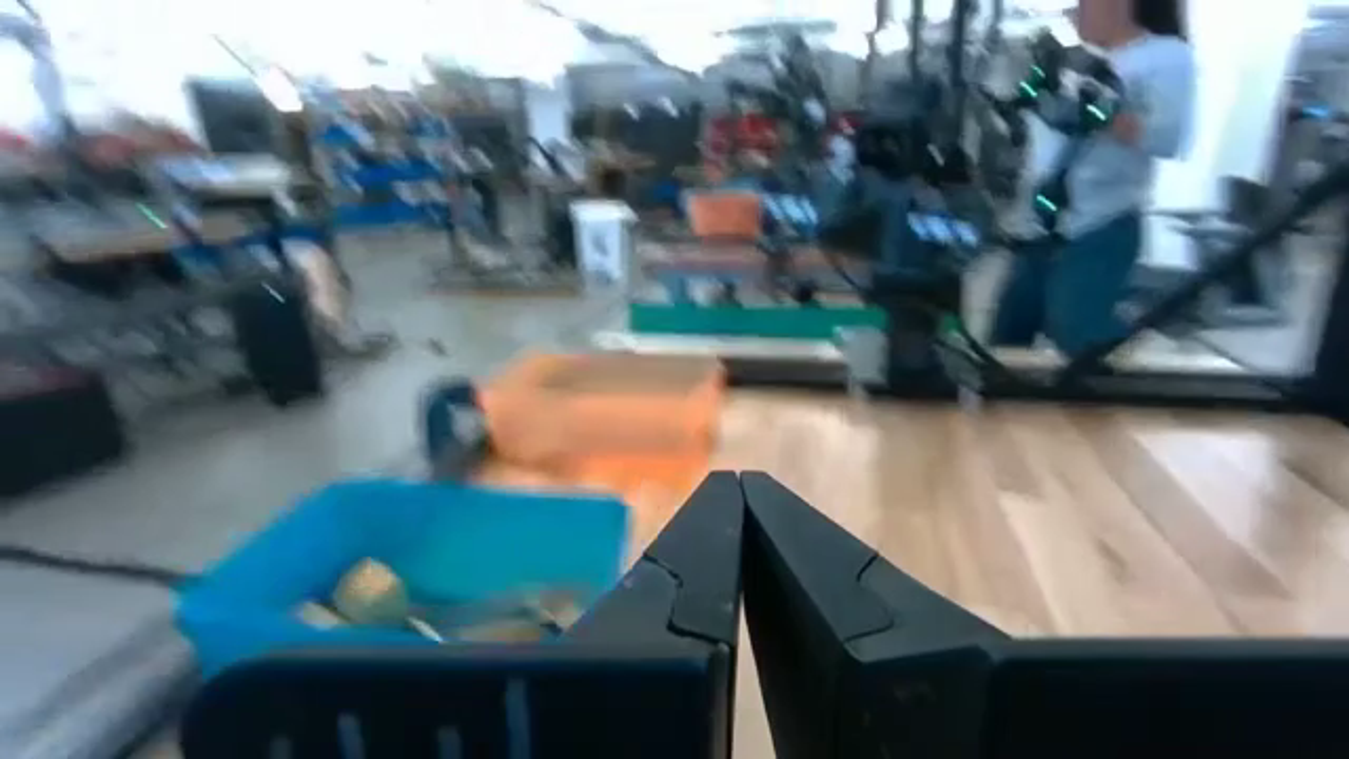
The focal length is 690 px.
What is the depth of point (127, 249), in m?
2.92
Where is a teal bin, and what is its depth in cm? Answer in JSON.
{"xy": [475, 545], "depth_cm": 40.2}
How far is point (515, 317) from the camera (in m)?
4.67
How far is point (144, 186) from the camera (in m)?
3.24
